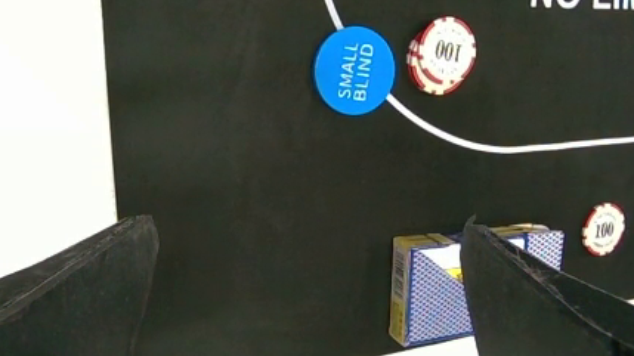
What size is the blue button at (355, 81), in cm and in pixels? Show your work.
Real size: about 4.9 cm
Edges: (355, 27), (355, 114)
Apparent size = 114 - 27 = 87 px
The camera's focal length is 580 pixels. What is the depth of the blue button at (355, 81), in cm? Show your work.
Distance = focal length * real size / apparent size = 580 * 4.9 / 87 = 32.7 cm
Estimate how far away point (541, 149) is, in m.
0.399
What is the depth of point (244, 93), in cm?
31.5
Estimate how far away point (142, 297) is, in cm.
14.4
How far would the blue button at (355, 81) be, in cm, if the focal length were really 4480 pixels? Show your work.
Distance = focal length * real size / apparent size = 4480 * 4.9 / 87 = 252.3 cm
